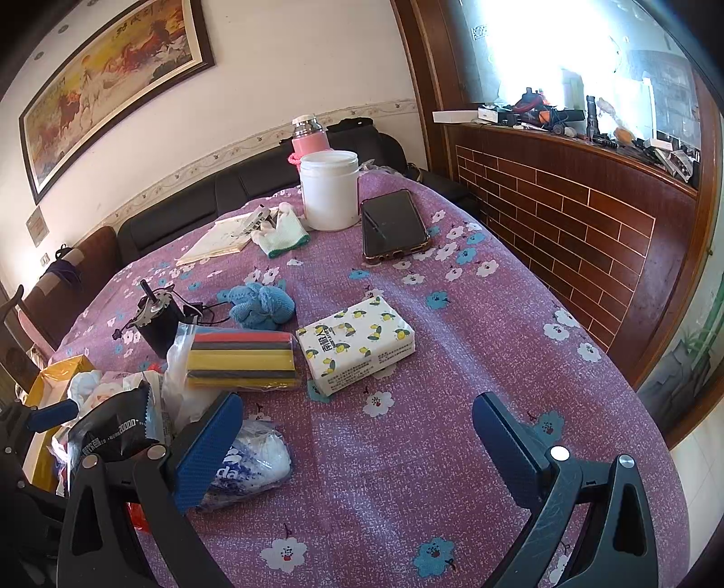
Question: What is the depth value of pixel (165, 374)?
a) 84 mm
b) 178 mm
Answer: b) 178 mm

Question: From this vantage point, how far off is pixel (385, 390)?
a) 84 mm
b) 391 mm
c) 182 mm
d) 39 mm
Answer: c) 182 mm

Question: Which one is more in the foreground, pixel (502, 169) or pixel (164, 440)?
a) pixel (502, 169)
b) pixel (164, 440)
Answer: b) pixel (164, 440)

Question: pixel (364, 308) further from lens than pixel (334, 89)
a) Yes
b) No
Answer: b) No

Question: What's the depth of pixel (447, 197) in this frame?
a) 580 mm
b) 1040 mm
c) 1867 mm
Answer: b) 1040 mm

